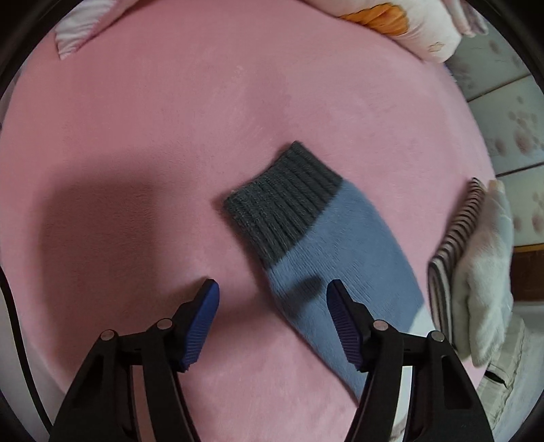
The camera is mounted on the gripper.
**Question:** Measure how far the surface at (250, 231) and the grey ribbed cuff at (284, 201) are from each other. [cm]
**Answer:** roughly 3.2 centimeters

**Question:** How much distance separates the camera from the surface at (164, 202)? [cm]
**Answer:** roughly 11.9 centimeters

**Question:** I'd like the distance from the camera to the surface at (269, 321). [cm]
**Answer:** roughly 13.3 centimeters

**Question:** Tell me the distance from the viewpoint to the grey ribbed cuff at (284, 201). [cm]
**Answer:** roughly 14.2 centimeters

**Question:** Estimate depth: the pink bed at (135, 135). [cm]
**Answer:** roughly 11.4 centimeters

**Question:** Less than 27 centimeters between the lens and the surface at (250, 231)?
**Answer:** yes

